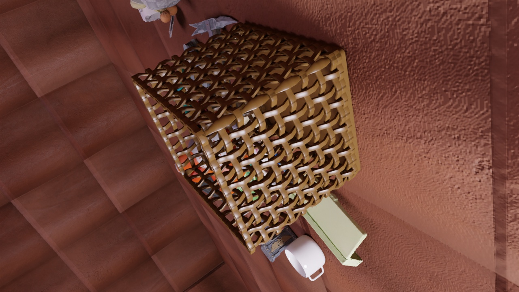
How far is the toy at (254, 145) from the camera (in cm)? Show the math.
Opposite edges: (262, 134), (262, 160)
Real size across the line of sight ≈ 6.1 cm
Apparent size = 160 - 134 = 26 px
Focal length ≈ 370 px
Distance from the camera = focal length * real size / apparent size = 370 * 6.1 / 26 = 86.8 cm
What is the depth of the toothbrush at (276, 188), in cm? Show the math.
Opposite edges: (280, 176), (280, 202)
Real size across the line of sight ≈ 6.3 cm
Apparent size = 202 - 176 = 26 px
Distance from the camera = focal length * real size / apparent size = 370 * 6.3 / 26 = 89.7 cm
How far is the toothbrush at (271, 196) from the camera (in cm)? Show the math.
Opposite edges: (252, 195), (296, 194)
Real size across the line of sight ≈ 8.9 cm
Apparent size = sqrt((296 - 252)^2 + (195 - 194)^2) = 44 px
Distance from the camera = focal length * real size / apparent size = 370 * 8.9 / 44 = 74.8 cm
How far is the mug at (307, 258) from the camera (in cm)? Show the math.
Opposite edges: (293, 240), (321, 275)
Real size across the line of sight ≈ 11.6 cm
Apparent size = sqrt((321 - 293)^2 + (275 - 240)^2) = 45 px
Distance from the camera = focal length * real size / apparent size = 370 * 11.6 / 45 = 95.4 cm
